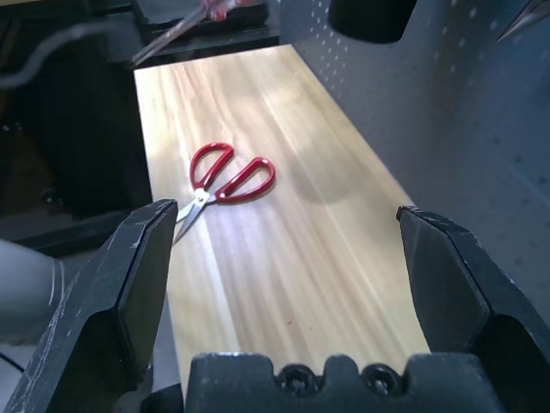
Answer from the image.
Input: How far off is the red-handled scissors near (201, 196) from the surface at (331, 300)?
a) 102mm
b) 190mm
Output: b
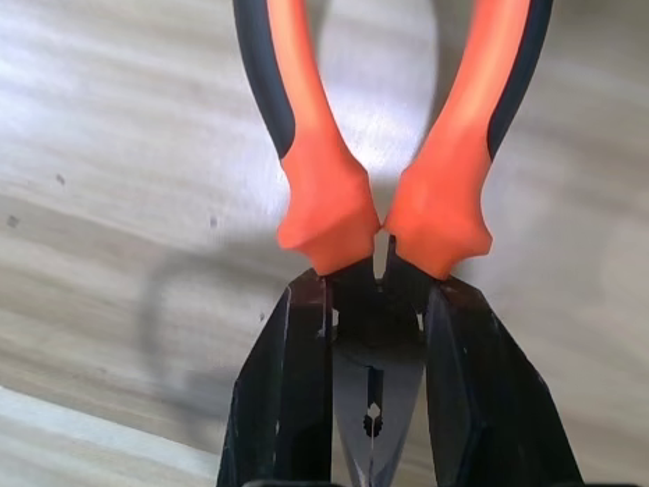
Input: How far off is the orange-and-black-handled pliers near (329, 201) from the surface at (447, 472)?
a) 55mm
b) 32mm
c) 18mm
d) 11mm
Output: a
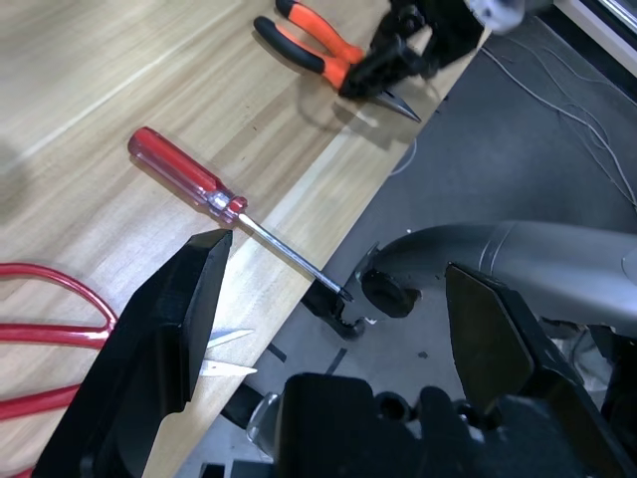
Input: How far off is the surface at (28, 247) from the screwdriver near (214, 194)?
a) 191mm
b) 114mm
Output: b
